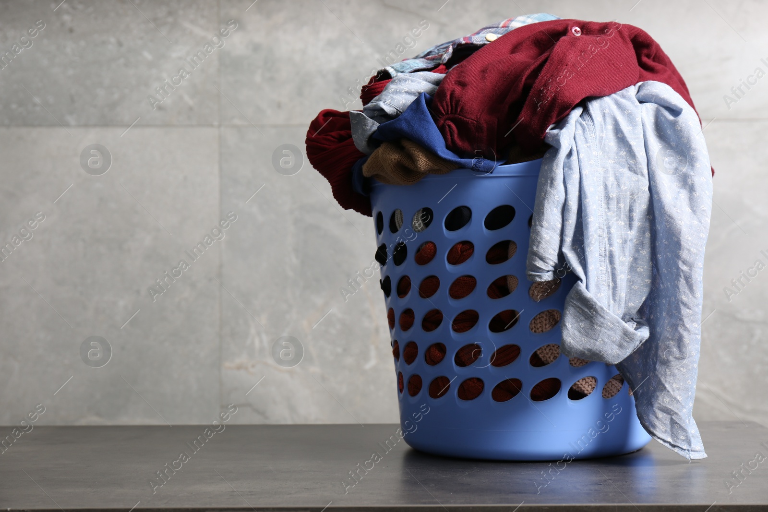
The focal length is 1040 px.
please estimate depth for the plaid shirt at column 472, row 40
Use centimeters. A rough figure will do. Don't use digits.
one hundred forty-nine centimetres
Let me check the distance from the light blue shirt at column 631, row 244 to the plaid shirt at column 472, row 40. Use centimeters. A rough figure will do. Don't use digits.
thirty-nine centimetres
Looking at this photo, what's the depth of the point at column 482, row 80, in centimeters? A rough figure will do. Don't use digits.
one hundred thirty-six centimetres
